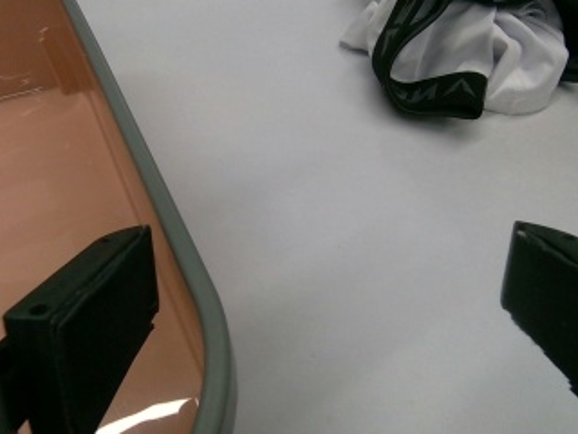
Q1. Does the spot at (484, 245) lie farther from the camera than the garment located at (490, 47)? (Y/N)
A1. N

Q2. Report the depth value at the spot at (391, 252). Give it in millimeters.
A2. Estimated at 185mm.

Q3. what is distance between the garment located at (490, 47) and the spot at (335, 150)
Give it in millimeters.
A3. I'd say 115mm.

